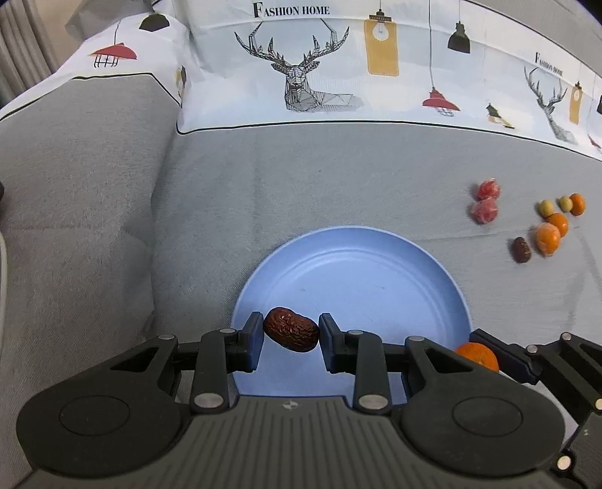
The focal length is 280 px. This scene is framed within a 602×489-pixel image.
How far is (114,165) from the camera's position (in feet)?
0.60

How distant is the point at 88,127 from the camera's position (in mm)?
176

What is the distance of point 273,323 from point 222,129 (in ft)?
1.02

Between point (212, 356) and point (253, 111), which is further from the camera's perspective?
point (253, 111)

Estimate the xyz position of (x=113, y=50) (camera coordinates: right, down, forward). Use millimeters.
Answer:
(-232, -259, 231)

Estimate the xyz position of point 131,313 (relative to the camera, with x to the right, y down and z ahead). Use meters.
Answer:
(-0.120, 0.046, 0.179)

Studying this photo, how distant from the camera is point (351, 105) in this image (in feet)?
1.25

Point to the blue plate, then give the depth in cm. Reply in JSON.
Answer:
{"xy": [376, 263], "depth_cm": 24.2}

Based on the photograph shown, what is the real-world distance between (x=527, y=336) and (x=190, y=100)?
0.54 m

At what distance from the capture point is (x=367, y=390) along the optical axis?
6.5 centimetres

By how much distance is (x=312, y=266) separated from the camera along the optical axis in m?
0.24

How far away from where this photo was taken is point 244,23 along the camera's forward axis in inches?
13.17

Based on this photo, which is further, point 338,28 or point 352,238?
point 338,28

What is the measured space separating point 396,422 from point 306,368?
0.16 metres

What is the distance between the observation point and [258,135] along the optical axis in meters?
0.35

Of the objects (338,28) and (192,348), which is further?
(338,28)

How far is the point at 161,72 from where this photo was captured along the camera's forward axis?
26.1 cm

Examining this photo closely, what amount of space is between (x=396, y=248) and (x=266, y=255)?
0.12m

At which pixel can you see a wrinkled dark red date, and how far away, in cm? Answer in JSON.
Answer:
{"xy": [291, 329], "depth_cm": 14.0}

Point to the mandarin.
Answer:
(477, 356)
